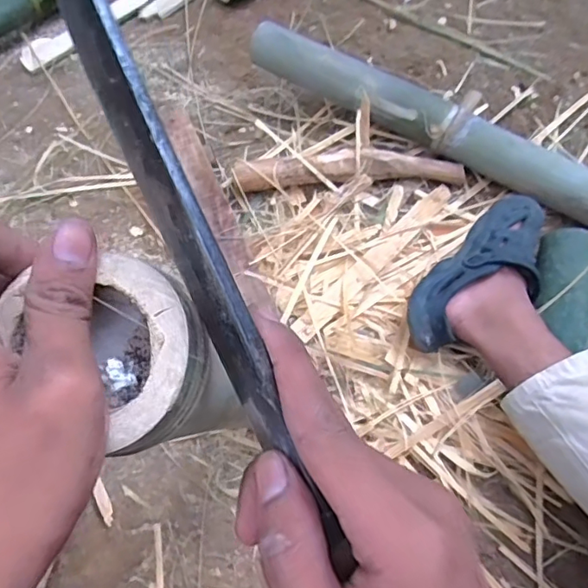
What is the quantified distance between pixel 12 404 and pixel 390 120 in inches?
31.73

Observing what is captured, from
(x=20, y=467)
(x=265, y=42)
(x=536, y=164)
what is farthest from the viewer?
(x=265, y=42)

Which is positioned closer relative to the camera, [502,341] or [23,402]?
[23,402]

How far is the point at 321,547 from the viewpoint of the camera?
17.3cm

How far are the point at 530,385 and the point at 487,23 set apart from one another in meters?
0.800

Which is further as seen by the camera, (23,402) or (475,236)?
(475,236)

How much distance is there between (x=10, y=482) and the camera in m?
0.149

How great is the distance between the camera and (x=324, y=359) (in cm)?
69.0

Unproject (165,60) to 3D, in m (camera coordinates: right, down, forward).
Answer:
(-0.251, -0.456, 1.066)

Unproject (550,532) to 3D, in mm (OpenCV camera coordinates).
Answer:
(293, 272, 622)

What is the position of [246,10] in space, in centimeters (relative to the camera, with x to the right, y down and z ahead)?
(-9.7, -58.4, 112.3)

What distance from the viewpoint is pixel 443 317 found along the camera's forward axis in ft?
2.090

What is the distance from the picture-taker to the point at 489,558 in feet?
2.051

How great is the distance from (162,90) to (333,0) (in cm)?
38.6

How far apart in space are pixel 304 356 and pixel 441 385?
0.512 m

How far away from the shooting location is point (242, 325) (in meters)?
0.179

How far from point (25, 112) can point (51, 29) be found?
25.2cm

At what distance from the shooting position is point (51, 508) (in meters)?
0.155

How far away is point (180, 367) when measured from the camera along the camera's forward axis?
0.188 m

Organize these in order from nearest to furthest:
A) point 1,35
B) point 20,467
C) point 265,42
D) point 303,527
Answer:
point 20,467
point 303,527
point 265,42
point 1,35

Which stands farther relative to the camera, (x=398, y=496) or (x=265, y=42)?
(x=265, y=42)

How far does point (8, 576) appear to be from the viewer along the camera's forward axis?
0.149 m

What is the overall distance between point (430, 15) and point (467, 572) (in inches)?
43.75
